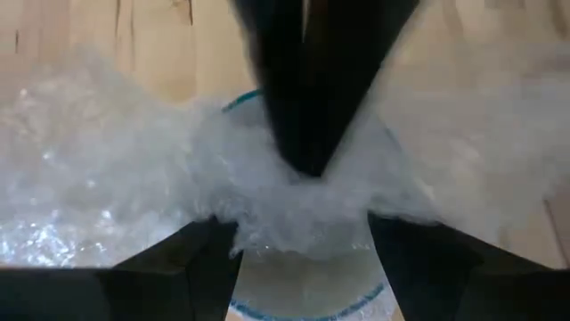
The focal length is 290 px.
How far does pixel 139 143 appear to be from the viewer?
0.187 meters

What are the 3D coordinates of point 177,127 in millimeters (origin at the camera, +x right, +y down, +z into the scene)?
(-72, -23, 195)

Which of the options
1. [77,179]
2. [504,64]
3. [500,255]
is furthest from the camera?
[504,64]

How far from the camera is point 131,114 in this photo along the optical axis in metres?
0.192

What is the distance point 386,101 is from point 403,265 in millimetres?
168

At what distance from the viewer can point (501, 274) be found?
0.180ft

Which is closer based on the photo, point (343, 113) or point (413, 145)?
point (343, 113)

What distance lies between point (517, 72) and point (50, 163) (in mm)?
361

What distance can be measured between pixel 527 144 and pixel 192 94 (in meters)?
0.268

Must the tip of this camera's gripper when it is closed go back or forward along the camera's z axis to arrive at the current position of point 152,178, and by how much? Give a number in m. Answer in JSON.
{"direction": "forward", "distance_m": 0.074}

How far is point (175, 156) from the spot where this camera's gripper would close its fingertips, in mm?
116

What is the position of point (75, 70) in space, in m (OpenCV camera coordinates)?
(-0.143, -0.062, 0.195)

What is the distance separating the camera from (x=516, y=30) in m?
0.255

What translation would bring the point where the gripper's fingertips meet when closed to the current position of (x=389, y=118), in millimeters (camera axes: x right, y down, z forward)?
(70, -52, 113)

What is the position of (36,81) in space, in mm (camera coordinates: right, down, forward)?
(-165, -53, 190)

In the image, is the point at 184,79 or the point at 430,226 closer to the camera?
the point at 430,226

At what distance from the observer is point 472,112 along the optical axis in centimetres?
23.3

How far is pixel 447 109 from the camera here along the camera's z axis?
0.230 m

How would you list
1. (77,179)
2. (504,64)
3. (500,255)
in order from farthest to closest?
(504,64) > (77,179) > (500,255)

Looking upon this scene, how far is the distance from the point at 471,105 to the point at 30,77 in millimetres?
325

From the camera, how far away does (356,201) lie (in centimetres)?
10.6

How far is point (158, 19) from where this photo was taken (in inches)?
8.31

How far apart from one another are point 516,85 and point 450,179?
10.9 cm

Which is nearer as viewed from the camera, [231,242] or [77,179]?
[231,242]

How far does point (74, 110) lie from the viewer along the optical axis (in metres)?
0.188

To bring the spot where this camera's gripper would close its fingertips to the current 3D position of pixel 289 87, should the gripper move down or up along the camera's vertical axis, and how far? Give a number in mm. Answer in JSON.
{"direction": "up", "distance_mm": 35}

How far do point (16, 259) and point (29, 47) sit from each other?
0.452 feet
